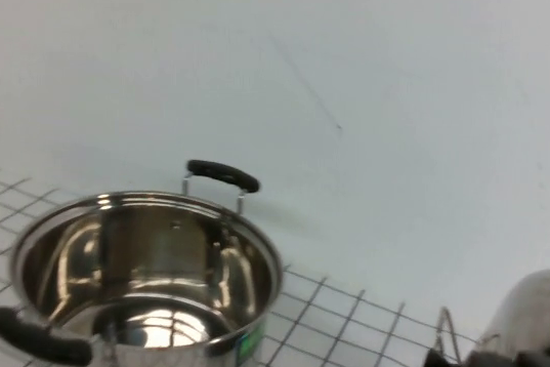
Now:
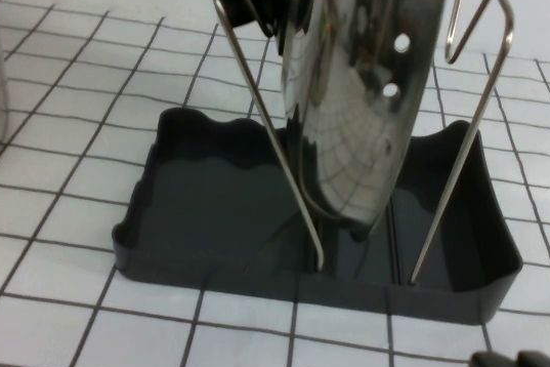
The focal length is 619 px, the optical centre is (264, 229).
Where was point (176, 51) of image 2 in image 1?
[374, 324]
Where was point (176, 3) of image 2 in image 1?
[380, 281]
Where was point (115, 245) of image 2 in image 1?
out of view
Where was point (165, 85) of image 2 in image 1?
[362, 356]
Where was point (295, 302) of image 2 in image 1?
out of view
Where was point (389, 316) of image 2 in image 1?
out of view
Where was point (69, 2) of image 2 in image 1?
[303, 263]
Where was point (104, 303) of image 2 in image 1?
out of view
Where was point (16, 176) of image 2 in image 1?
out of view
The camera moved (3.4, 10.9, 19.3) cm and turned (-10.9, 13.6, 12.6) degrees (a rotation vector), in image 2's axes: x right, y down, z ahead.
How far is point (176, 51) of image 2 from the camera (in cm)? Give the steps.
In image 1: (374, 324)
Lens distortion: small
With the camera's turn undone = (374, 324) rotated by (10.9, -13.6, -12.6) degrees = (231, 196)
Disparity in y = 196 − 51 = 145 px
Pixels from centre = 196 − 229 = -33 px
Depth = (focal length × move down − pixels from centre × move ahead) / disparity = (619 × 10.9 − (-33) × 19.3) / 145 = (6747.1 − (-636.9)) / 145 = 7384 / 145 = 50.9 cm
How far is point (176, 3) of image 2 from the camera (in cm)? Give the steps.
In image 1: (380, 281)
Lens distortion: small
With the camera's turn undone = (380, 281) rotated by (10.9, -13.6, -12.6) degrees = (228, 153)
Disparity in y = 153 − 3 = 150 px
Pixels from centre = 153 − 229 = -76 px
Depth = (focal length × move down − pixels from centre × move ahead) / disparity = (619 × 10.9 − (-76) × 19.3) / 150 = (6747.1 − (-1466.8)) / 150 = 8213.9 / 150 = 54.8 cm
